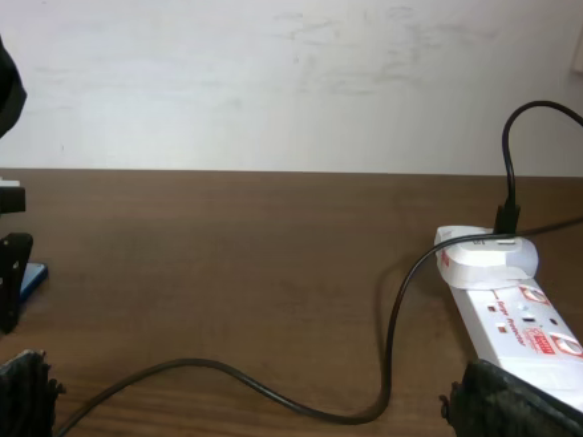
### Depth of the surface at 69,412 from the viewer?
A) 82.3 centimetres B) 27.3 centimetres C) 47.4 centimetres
B

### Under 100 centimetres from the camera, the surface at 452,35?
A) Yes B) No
A

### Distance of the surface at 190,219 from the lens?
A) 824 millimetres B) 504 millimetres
B

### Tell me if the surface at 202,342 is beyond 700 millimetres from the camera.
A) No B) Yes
A

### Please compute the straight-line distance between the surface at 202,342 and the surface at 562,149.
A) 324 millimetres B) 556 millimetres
B

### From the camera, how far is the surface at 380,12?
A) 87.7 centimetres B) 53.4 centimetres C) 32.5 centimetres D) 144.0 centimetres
B

